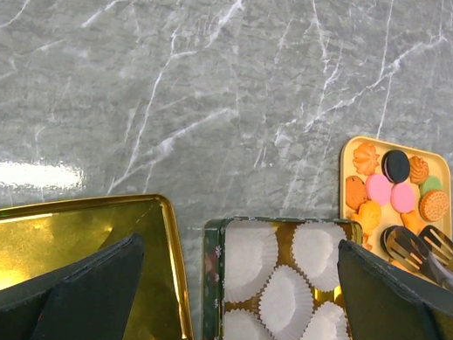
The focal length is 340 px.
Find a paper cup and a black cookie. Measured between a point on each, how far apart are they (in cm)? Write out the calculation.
Paper cup: pixel (285, 305), depth ≈ 36.9 cm
Black cookie: pixel (396, 167), depth ≈ 47.6 cm
Difference across the image ≈ 23.1 cm
Depth difference = 47.6 − 36.9 = 10.7 cm
Total distance = √(difference across the image² + depth difference²) = √(23.1² + 10.7²) = 25.5 cm
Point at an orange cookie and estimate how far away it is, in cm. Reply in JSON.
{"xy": [435, 203], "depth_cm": 50.1}
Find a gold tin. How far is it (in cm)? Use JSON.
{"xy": [24, 242], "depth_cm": 27.9}
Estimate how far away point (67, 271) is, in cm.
10.2
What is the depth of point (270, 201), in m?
0.393
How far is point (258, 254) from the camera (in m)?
0.357
